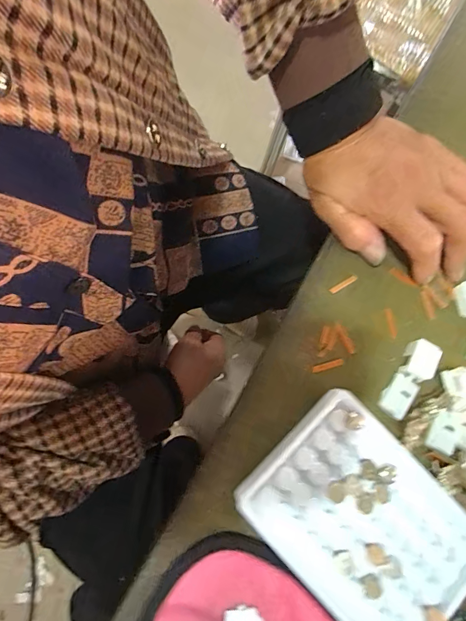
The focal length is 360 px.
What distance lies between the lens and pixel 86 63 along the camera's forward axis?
164 mm

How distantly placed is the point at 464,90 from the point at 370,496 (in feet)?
1.308

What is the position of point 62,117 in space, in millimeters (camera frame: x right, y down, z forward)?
(-75, -85, 158)

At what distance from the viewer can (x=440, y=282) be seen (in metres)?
0.268

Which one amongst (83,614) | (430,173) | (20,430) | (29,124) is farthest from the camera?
(83,614)

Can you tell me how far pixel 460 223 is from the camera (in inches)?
9.21

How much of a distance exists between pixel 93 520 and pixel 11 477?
0.208 metres

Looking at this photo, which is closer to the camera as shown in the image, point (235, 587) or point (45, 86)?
point (45, 86)

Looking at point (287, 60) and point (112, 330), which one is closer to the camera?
point (287, 60)

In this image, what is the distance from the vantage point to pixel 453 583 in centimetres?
21.2

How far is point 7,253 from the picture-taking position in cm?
16.6

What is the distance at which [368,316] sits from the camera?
25.8 cm

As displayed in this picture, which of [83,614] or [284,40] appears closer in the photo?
[284,40]

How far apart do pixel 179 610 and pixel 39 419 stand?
0.571ft

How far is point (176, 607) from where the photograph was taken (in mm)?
212

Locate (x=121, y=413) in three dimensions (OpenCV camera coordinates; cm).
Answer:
(-10.0, 9.3, 32.2)

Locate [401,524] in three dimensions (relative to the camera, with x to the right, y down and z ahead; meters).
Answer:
(0.101, 0.128, 0.215)

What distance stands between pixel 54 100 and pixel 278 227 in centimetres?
32.9

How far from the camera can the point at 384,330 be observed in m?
0.256

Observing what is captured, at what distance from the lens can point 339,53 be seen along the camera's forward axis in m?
0.234

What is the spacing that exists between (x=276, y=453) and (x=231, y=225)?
0.272m

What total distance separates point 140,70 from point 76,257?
118 millimetres

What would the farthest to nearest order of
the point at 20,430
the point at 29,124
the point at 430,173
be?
the point at 20,430, the point at 430,173, the point at 29,124
